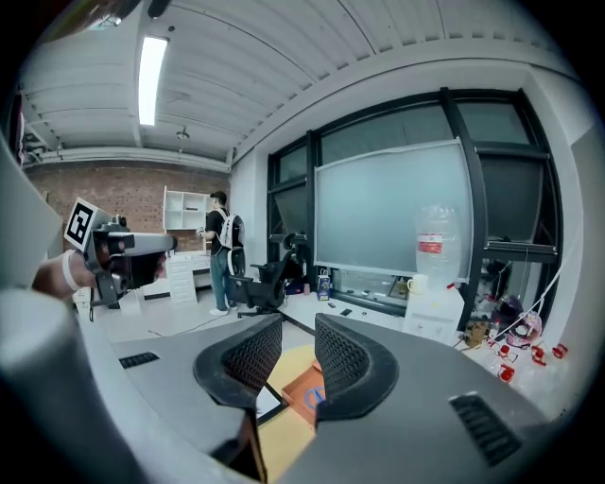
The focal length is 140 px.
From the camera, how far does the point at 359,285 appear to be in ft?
5.291

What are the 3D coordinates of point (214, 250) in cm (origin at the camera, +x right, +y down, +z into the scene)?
(-113.1, 7.2, 169.3)

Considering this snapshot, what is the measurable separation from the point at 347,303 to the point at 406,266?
71.8 cm

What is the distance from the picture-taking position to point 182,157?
1.746 m

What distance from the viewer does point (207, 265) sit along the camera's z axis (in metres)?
2.116

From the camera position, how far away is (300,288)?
175.9 centimetres

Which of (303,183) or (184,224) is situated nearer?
(303,183)

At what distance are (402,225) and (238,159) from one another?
285.6 centimetres

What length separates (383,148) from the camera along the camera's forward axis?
1.227 m

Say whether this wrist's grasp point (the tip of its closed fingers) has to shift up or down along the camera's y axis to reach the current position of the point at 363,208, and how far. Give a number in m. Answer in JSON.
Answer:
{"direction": "up", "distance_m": 0.424}

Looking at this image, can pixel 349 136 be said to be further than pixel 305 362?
Yes

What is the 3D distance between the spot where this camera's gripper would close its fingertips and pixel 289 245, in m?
1.366

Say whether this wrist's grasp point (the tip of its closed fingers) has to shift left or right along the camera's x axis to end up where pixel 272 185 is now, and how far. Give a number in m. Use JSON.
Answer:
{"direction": "left", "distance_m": 0.461}

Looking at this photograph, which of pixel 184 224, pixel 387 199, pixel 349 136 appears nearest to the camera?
pixel 387 199

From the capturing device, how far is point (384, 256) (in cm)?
127.7

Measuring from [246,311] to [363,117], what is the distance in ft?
9.585

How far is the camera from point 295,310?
1.620m

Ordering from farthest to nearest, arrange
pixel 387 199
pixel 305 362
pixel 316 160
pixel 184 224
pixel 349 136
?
pixel 184 224
pixel 316 160
pixel 349 136
pixel 387 199
pixel 305 362

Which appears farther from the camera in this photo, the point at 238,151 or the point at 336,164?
the point at 238,151

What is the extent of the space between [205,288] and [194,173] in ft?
7.587

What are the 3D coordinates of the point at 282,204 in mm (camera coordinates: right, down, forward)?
(-303, -628, 2199)

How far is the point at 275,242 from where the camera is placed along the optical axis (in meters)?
2.409

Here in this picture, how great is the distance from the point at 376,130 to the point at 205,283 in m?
3.695

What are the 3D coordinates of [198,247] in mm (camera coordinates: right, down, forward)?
(-1963, 51, 2383)

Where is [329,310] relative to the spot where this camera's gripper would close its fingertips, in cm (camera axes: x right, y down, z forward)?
(29.0, 61.3, 125.0)

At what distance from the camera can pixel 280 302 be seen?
1.476 metres

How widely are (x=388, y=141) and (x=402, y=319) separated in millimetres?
1775
